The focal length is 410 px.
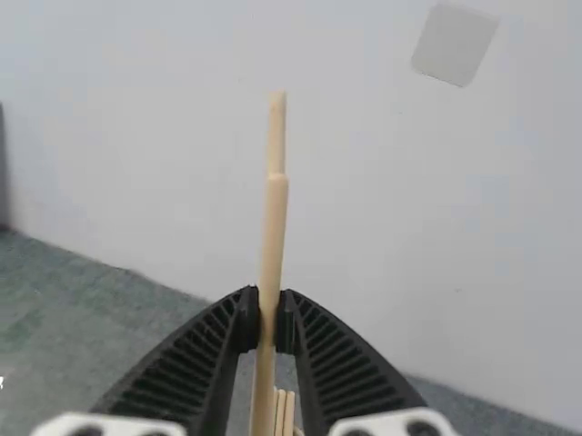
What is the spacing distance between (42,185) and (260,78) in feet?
1.159

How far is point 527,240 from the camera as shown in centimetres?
43.9

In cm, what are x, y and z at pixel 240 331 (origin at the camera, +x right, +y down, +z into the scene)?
(-1.6, 3.1, 11.4)

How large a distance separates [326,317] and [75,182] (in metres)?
0.540

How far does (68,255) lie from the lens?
543mm

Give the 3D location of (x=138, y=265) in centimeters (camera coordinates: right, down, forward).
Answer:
(-22.4, 6.6, 57.4)

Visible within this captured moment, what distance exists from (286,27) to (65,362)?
0.398 metres

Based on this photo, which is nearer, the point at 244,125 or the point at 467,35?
the point at 467,35

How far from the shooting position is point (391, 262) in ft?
1.595

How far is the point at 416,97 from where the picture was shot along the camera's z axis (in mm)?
408

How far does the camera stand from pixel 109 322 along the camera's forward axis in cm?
46.0

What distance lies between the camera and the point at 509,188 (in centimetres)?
42.3

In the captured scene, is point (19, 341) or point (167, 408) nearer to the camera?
point (167, 408)

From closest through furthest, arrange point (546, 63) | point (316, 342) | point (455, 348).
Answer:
point (316, 342)
point (546, 63)
point (455, 348)

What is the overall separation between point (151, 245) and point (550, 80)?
1.628 feet

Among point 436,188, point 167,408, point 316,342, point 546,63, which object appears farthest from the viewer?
point 436,188

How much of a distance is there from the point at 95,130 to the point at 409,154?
0.378 m

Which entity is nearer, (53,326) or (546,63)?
(546,63)

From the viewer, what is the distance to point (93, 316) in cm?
46.2

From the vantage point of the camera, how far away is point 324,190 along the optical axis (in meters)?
0.469

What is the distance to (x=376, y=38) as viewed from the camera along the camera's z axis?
1.298 feet

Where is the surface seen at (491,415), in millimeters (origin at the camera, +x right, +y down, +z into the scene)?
(216, 222, 463)

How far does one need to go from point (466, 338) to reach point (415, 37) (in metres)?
0.351
